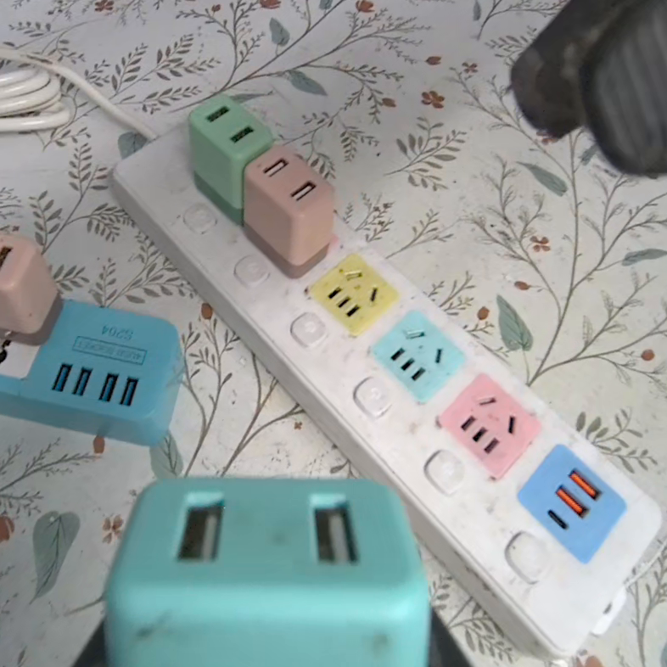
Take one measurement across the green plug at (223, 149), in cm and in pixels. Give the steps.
True size ≈ 4.5 cm
Edge pixels: (207, 192), (242, 104)
Size in pixels = √((242 − 207)² + (192 − 104)²) = 95 px
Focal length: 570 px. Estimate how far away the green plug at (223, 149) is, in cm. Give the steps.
Distance = focal length × true size / size in pixels = 570 × 4.5 / 95 = 27.0 cm
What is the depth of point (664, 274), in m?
0.333
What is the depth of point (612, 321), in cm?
31.7
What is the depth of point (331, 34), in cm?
43.0
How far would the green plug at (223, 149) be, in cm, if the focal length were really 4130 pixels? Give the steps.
Distance = focal length × true size / size in pixels = 4130 × 4.5 / 95 = 195.6 cm
